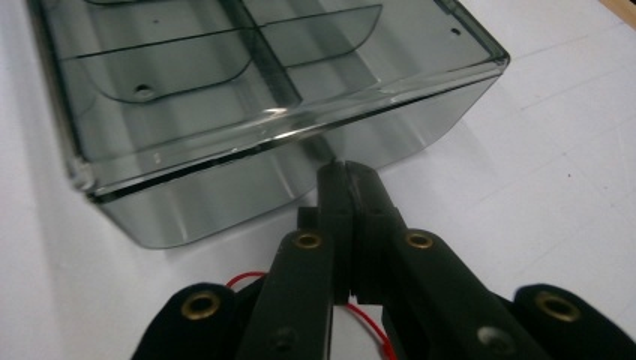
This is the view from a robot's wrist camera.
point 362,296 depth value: 7.7 centimetres.
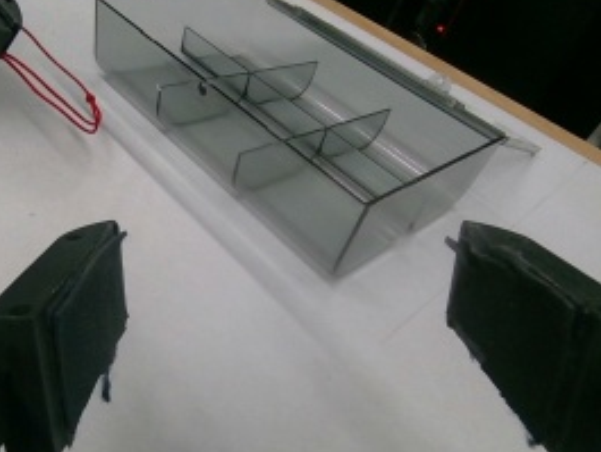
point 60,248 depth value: 8.1 centimetres.
